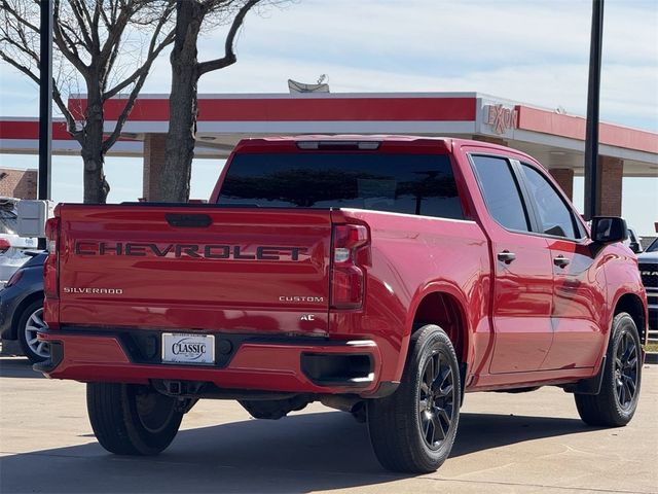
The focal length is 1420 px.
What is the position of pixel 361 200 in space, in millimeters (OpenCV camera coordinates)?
(218, -314, 9531)

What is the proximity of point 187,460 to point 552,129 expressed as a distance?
3031cm

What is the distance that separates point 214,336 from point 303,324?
54 cm

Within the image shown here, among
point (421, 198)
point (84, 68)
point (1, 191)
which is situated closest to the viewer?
point (421, 198)

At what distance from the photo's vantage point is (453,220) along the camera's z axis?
8688mm

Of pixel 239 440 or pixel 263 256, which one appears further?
pixel 239 440

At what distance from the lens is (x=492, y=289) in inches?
358

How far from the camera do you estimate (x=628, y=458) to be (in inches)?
364

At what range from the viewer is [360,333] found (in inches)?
299

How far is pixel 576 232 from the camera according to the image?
10.7 metres

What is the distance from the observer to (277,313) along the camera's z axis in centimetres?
766

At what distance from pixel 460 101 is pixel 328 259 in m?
27.4

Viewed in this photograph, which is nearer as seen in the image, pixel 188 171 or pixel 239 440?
pixel 239 440

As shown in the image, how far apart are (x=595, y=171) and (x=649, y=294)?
392cm

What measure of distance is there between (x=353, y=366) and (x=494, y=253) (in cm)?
180

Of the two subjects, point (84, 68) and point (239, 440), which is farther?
point (84, 68)

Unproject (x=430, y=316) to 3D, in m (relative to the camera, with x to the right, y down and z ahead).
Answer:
(0.64, 0.44, 8.94)

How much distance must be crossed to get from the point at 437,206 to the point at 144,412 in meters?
2.32

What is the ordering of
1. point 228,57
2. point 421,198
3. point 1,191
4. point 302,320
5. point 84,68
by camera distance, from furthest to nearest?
point 1,191
point 84,68
point 228,57
point 421,198
point 302,320

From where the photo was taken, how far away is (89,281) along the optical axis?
8.09 meters

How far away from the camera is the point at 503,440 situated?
33.1 feet

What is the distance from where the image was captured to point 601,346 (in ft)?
35.0

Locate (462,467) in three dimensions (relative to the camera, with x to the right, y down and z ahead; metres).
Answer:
(0.82, 1.36, 8.76)
